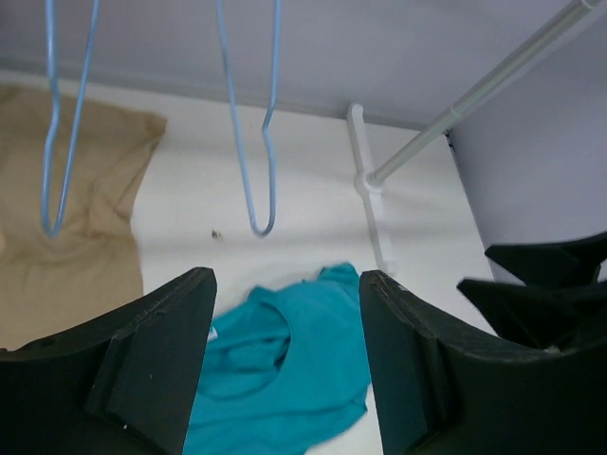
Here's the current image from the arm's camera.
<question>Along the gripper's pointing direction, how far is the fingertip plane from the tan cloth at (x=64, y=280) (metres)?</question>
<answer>0.168 metres</answer>
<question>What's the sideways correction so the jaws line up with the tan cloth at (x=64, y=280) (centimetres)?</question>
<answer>29.6 centimetres left</answer>
